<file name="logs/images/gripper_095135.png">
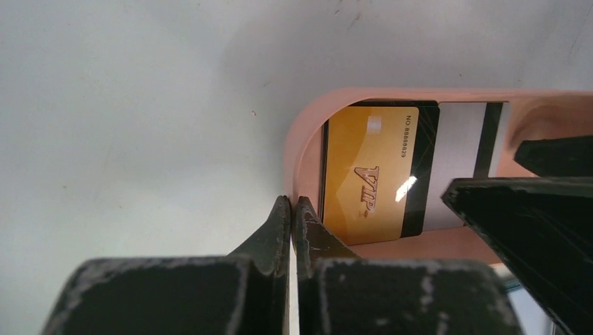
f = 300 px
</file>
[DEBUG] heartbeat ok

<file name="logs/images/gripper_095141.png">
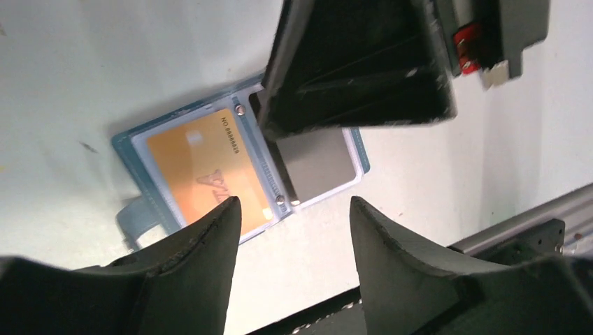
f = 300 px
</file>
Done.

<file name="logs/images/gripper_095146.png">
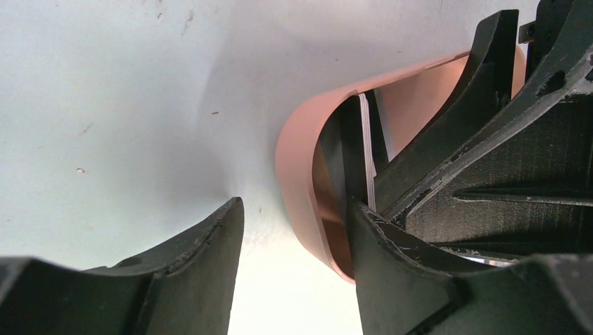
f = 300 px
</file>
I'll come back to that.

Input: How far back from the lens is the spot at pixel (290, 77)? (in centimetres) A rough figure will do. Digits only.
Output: 16
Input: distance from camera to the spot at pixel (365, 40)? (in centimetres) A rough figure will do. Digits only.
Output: 19
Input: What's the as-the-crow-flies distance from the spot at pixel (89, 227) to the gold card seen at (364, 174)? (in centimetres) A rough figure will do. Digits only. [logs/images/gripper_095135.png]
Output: 15
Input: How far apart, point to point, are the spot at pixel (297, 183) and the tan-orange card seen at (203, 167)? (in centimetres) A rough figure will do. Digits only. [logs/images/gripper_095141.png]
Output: 7
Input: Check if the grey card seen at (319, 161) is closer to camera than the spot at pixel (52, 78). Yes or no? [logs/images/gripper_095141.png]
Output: no
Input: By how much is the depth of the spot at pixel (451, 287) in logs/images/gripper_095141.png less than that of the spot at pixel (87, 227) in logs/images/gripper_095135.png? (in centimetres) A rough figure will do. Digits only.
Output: 10
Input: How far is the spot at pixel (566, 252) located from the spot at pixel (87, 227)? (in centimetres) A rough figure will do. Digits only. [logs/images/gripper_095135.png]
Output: 21
